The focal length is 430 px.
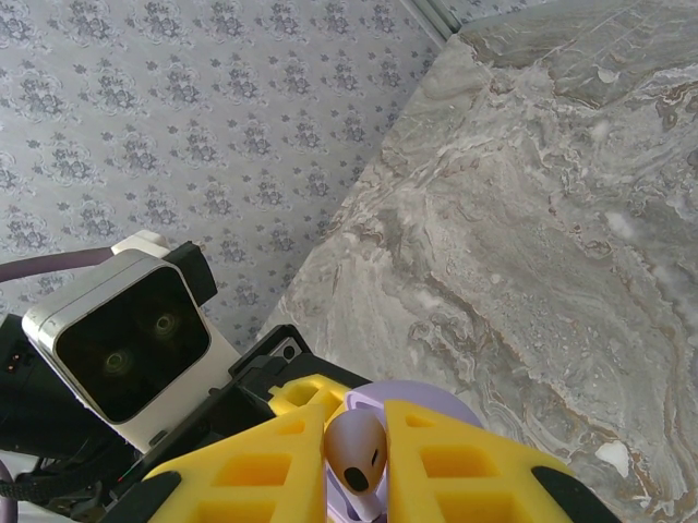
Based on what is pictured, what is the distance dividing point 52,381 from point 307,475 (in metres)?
0.18

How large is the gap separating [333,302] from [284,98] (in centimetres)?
33.8

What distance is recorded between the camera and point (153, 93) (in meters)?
0.60

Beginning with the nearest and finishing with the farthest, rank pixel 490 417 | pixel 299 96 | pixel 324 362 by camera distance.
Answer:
pixel 324 362, pixel 490 417, pixel 299 96

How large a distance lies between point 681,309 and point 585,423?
102 millimetres

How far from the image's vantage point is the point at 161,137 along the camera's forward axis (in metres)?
0.62

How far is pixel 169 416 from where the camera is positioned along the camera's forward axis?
0.15m

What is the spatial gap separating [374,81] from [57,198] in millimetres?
524

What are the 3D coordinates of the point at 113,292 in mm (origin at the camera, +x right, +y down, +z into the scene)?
(-71, 9, 127)

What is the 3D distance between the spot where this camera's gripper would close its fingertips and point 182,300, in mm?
81

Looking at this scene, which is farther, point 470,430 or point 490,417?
point 490,417

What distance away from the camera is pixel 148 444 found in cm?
15.3

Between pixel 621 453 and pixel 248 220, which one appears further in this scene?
pixel 248 220

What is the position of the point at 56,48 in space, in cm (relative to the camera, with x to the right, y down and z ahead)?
(-37.3, -27.1, 53.4)

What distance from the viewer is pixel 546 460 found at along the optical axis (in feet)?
0.21

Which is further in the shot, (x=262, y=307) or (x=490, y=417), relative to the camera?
(x=262, y=307)

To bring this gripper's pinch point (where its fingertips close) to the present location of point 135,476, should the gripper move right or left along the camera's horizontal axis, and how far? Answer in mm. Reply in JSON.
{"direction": "left", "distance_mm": 72}

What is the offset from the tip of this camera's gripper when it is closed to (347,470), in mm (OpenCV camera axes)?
(-2, 4, -13)

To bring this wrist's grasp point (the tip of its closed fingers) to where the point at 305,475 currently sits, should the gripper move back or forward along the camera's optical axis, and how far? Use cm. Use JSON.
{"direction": "back", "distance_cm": 3.1}

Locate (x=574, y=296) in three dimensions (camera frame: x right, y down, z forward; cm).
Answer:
(18.4, 2.9, 34.8)

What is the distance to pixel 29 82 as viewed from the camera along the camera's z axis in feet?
1.75

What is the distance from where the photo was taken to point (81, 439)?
0.20 m

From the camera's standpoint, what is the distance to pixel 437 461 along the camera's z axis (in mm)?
72

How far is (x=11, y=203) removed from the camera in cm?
56.0

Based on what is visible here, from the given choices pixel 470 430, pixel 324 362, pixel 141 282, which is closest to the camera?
pixel 470 430

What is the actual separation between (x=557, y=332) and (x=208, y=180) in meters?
0.54

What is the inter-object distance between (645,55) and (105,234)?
2.292ft
